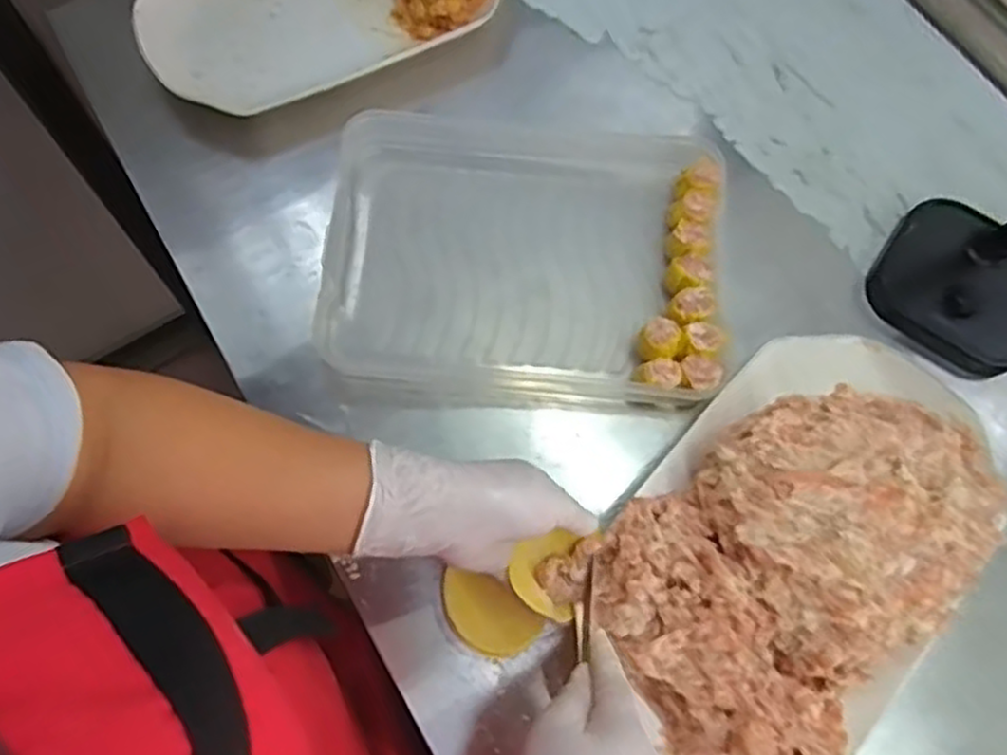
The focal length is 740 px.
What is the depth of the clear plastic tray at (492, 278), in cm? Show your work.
Edges: (322, 260), (664, 260)
Actual size ≈ 26.8 cm
Size in the image = 664 − 322 = 342 px
Distance from the camera = focal length × actual size ÷ size in the image = 740 × 26.8 ÷ 342 = 58.0 cm
